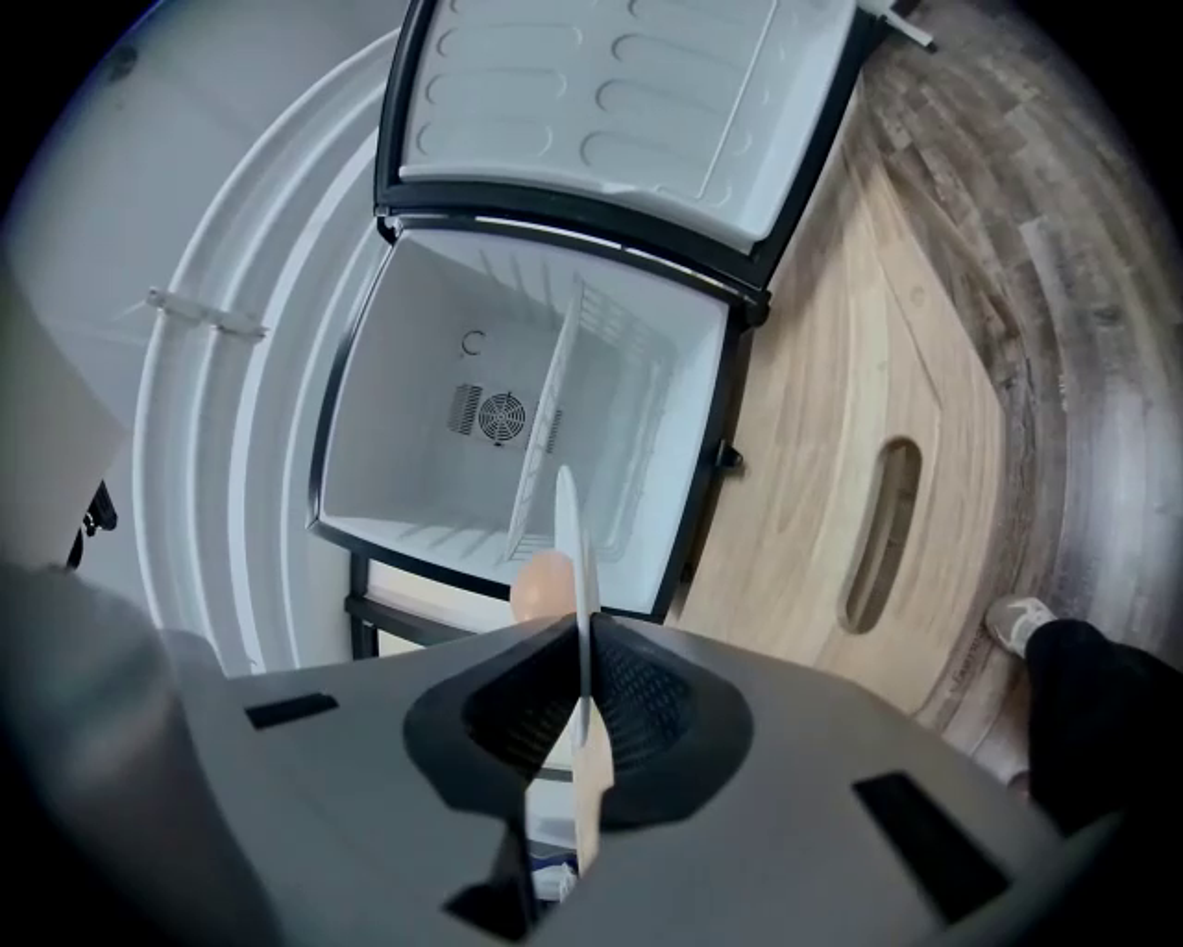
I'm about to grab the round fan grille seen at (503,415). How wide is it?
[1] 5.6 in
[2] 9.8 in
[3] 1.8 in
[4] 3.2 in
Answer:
[4]
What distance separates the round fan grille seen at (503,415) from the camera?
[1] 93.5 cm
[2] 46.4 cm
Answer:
[2]
